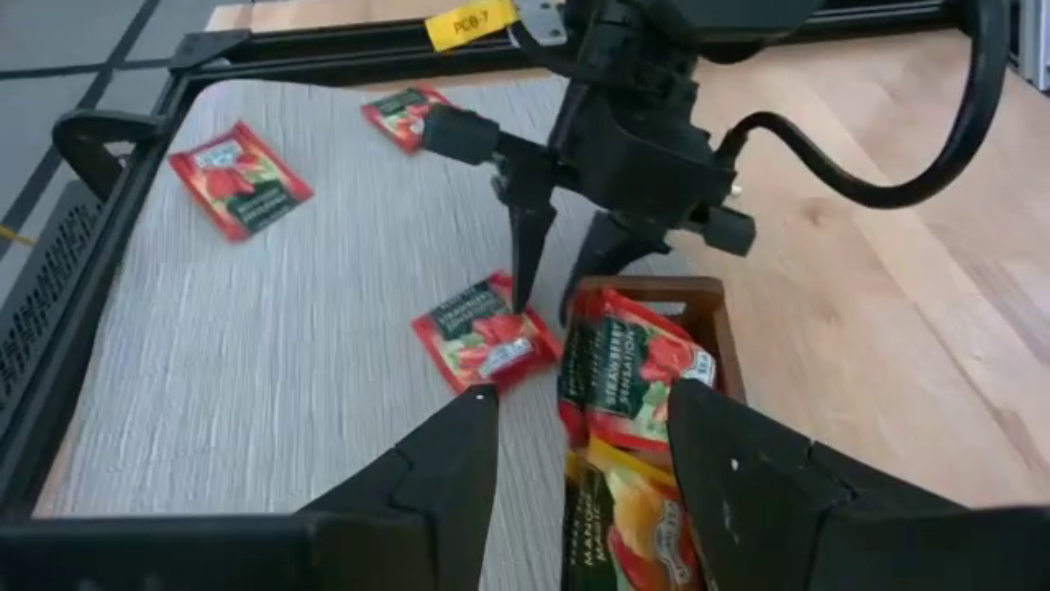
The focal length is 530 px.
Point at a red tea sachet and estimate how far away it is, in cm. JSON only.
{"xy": [246, 187], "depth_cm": 38.4}
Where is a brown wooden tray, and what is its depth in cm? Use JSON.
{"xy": [698, 293], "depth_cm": 23.9}
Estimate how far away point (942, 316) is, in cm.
31.5
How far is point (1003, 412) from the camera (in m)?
0.278
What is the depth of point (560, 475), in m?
0.263
